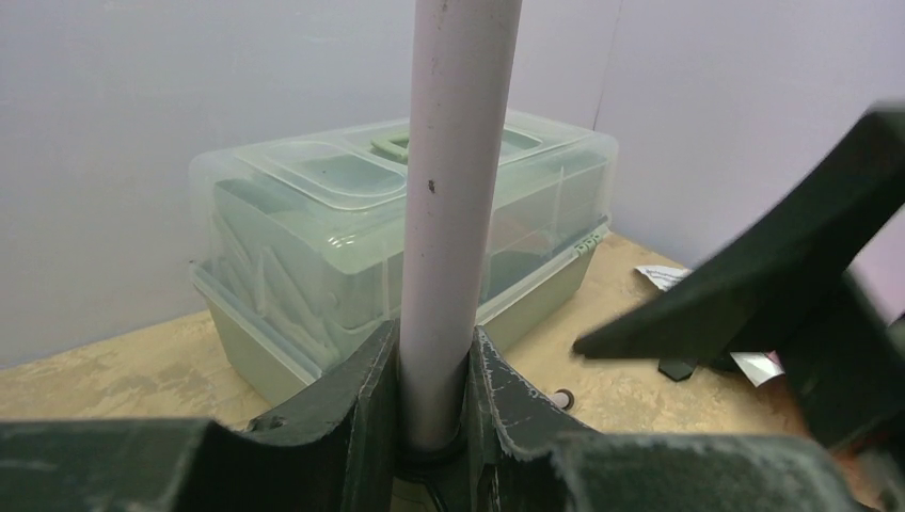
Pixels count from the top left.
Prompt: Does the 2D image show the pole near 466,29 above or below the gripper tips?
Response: above

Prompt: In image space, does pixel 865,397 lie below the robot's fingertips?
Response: yes

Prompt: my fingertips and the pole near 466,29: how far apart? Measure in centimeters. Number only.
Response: 9.7

